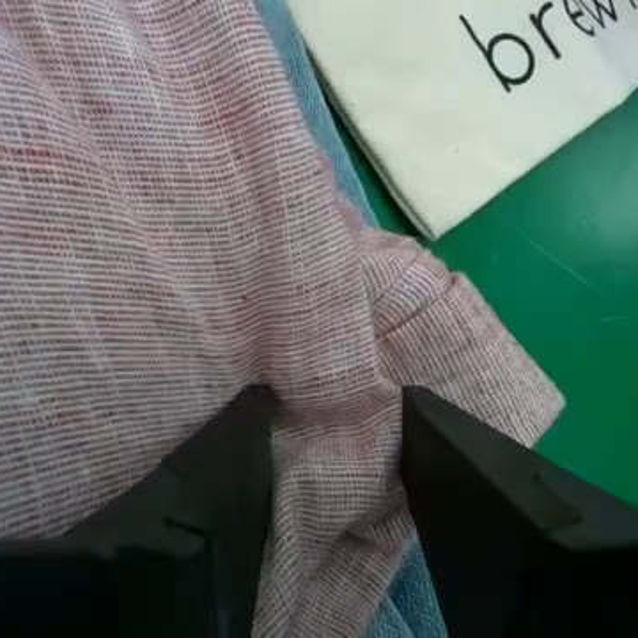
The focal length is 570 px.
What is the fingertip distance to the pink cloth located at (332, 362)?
1.1 centimeters.

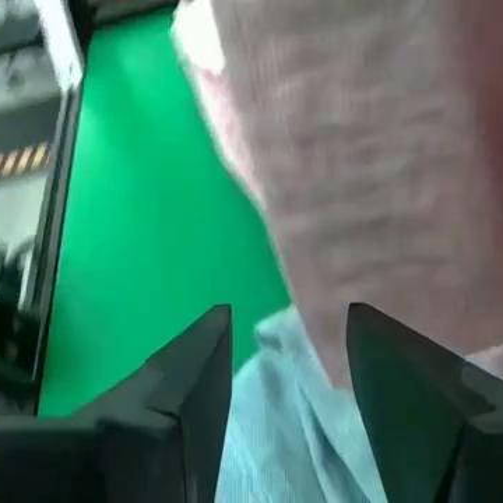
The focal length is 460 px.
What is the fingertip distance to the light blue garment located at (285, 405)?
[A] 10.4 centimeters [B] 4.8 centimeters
A

